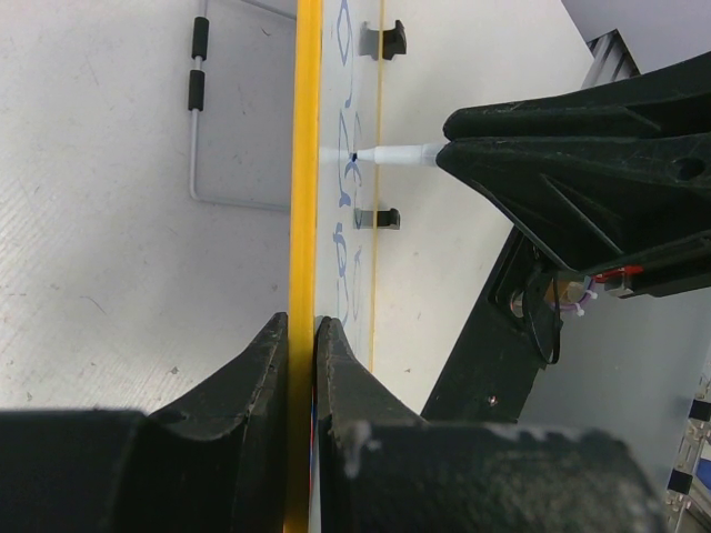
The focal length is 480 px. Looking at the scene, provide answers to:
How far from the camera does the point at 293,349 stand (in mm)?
119

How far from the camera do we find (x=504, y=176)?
189mm

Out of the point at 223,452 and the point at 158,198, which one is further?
the point at 158,198

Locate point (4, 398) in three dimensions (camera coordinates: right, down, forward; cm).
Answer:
(-20.5, 7.7, 26.3)

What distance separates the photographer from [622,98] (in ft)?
0.580

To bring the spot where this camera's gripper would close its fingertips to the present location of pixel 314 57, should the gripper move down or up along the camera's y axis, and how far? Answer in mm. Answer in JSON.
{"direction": "up", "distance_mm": 71}

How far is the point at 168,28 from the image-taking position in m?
0.317

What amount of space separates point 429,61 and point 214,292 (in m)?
0.296

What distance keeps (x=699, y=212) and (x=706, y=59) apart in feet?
0.172

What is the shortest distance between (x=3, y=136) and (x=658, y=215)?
0.328 m

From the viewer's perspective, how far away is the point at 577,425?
0.605m

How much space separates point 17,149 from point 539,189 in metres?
0.282

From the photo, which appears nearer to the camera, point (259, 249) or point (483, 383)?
point (259, 249)

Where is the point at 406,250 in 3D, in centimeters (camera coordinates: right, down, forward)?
(4.5, -1.5, 44.3)

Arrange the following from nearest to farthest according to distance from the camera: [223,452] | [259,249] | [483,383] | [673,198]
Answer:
[223,452]
[673,198]
[259,249]
[483,383]

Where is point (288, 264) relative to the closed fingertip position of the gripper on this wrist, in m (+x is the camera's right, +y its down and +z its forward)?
(-0.037, -0.020, 0.224)

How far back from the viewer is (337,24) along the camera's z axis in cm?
15.2

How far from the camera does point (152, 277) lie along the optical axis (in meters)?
0.313

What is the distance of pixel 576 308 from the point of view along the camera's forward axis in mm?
591

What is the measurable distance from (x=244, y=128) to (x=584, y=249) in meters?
0.248

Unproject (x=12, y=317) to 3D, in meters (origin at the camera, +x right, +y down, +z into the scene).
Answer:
(-0.201, 0.030, 0.266)

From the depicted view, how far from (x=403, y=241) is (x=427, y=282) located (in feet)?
0.157

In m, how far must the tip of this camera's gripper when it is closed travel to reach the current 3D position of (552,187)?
0.107

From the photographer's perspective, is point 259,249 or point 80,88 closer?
point 80,88

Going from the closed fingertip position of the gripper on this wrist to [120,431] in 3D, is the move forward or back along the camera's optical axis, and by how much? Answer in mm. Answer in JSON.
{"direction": "back", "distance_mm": 117}

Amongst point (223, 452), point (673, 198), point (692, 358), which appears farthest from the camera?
point (692, 358)

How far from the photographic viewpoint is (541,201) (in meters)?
0.195
